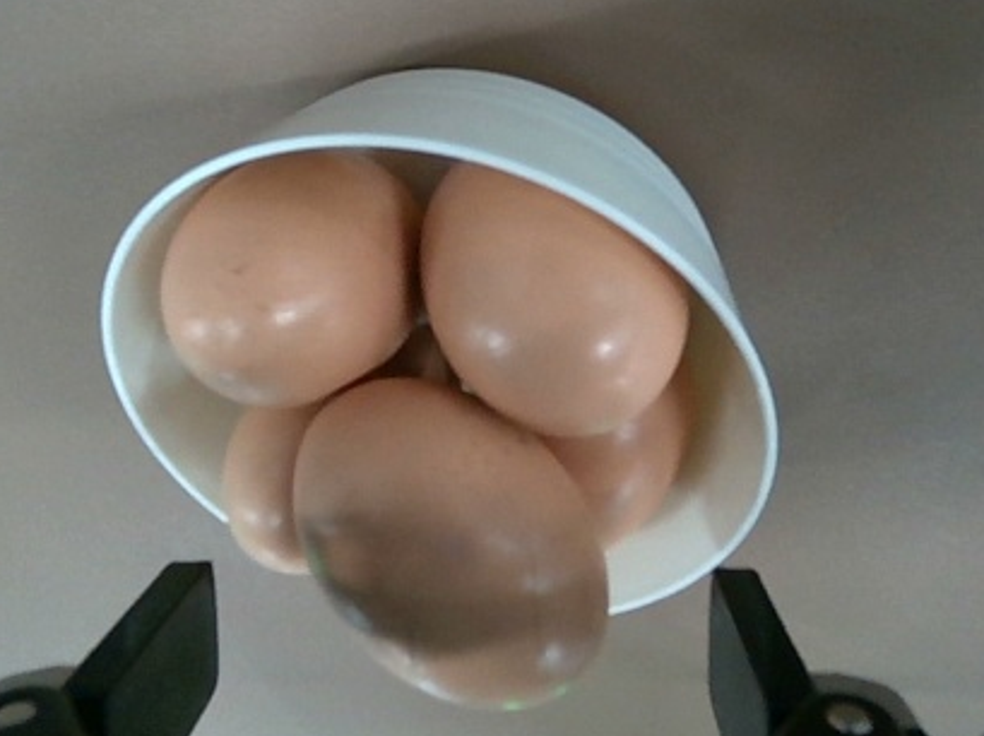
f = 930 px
To grasp the topmost egg, what opening width is needed?
Answer:
0.061 metres
Give me the depth of the topmost egg.
Answer:
0.147 metres
